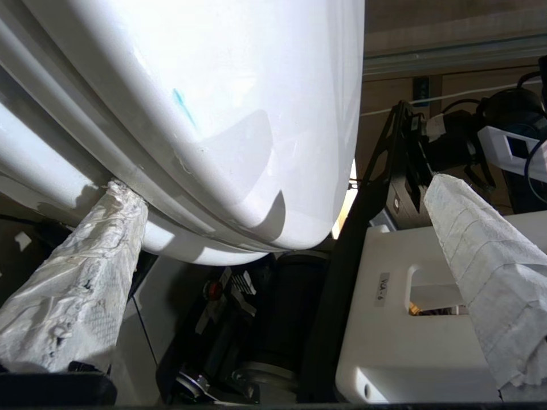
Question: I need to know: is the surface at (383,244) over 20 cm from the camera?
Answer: yes

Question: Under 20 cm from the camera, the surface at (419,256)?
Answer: no

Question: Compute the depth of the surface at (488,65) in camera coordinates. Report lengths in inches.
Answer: about 50.4 in

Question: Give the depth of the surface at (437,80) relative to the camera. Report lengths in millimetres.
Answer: about 1326 mm

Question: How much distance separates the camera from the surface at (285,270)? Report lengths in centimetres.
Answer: about 48.8 cm

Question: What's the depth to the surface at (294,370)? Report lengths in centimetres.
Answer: about 40.4 cm

